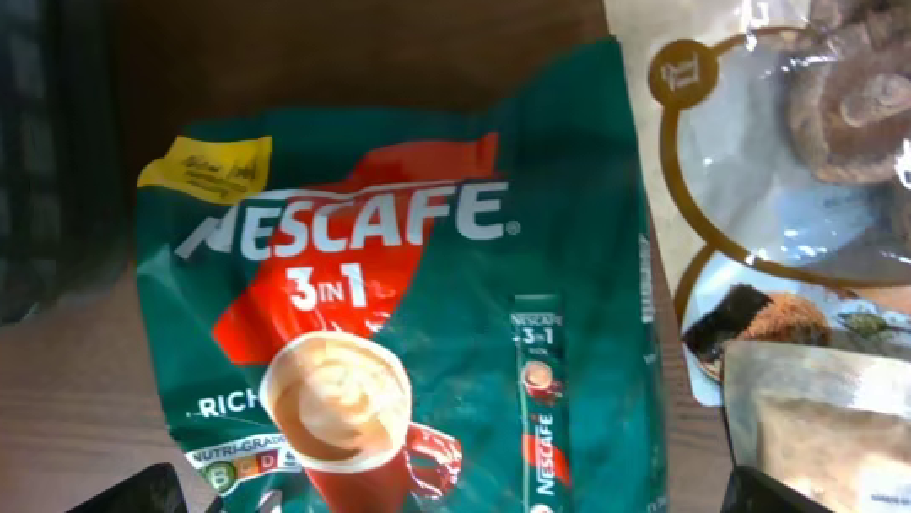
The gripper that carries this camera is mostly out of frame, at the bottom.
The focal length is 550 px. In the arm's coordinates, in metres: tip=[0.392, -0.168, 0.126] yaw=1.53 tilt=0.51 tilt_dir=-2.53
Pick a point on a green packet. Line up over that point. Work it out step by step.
Green packet: pixel (395, 275)
Going straight down, the gripper lands at: (530, 405)
Gap right in the image ≈ -0.044 m
Gap up in the image ≈ 0.037 m
Image right, in the arm's axes = (cos(yaw), sin(yaw)) = (cos(1.53), sin(1.53)) = (0.041, 0.999)
Image up, in the arm's axes = (-sin(yaw), cos(yaw)) = (-0.999, 0.041)
Move = gap right · image right + gap up · image up = -0.044 · (0.041, 0.999) + 0.037 · (-0.999, 0.041) = (-0.039, -0.042) m
New position = tip + move = (0.392, -0.168) + (-0.039, -0.042) = (0.353, -0.210) m
Length of the move = √((-0.039)² + (-0.042)²) = 0.057 m
Lined up to begin with (within 0.02 m)? 0.057 ≥ 0.02, so no
